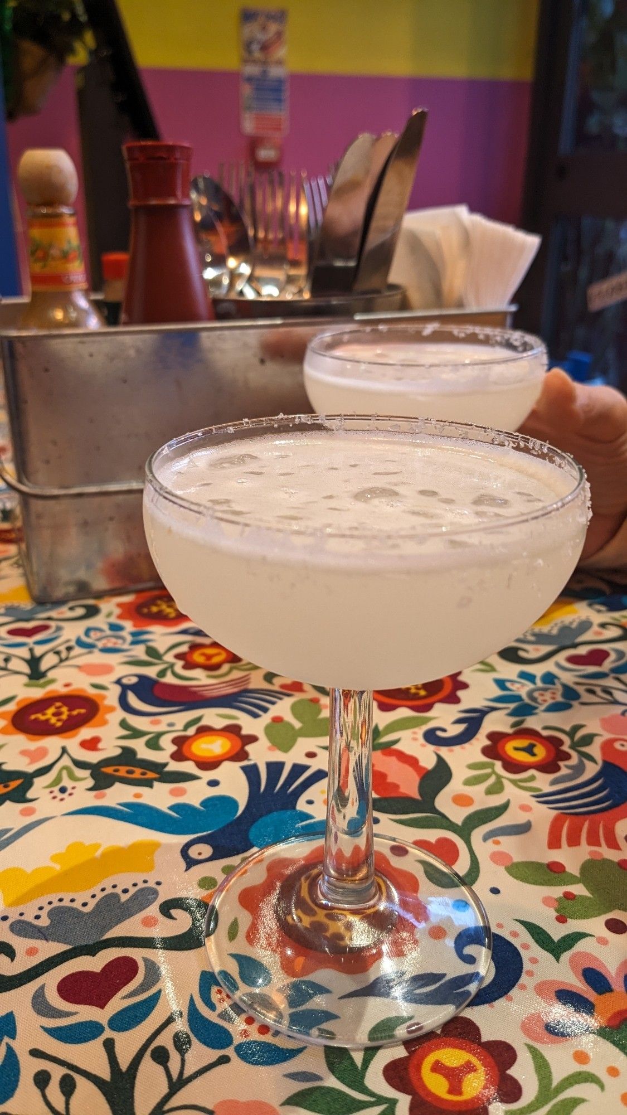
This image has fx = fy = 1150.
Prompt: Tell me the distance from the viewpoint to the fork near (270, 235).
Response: Approximately 64.5 centimetres.

